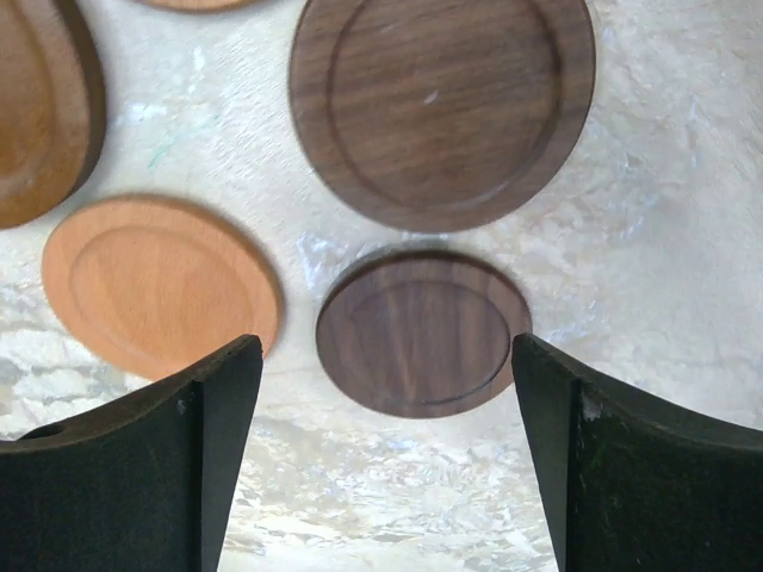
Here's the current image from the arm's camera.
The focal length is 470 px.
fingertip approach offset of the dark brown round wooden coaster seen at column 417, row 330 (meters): 0.026
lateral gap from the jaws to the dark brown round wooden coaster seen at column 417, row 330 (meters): right: 0.013
